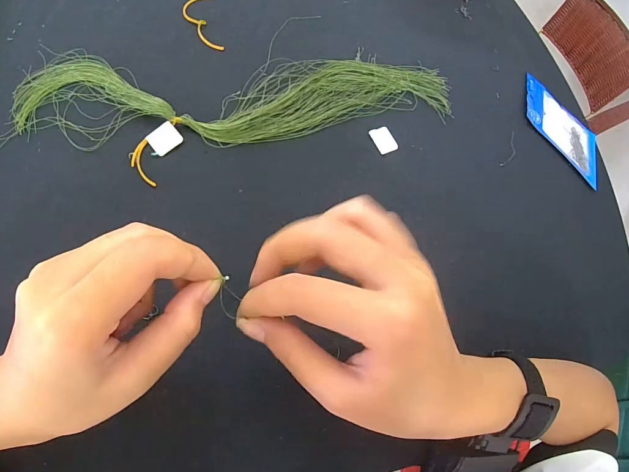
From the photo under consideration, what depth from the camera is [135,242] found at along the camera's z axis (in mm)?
118

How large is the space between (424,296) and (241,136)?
165 millimetres

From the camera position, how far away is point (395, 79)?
1.005ft

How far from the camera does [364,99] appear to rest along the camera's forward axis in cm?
28.9

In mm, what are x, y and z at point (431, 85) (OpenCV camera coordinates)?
(114, -134, 318)

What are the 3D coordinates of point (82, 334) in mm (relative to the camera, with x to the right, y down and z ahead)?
(-70, 32, 97)

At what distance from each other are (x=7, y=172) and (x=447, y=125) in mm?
352

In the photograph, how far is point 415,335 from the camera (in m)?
0.137

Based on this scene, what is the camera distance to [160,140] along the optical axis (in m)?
0.227

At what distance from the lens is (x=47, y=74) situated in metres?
0.217

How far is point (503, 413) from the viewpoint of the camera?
0.175m

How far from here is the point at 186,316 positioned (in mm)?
137

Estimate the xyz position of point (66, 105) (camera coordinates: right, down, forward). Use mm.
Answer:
(-173, -95, 214)

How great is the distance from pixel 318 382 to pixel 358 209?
75 mm

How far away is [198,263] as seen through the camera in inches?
5.49
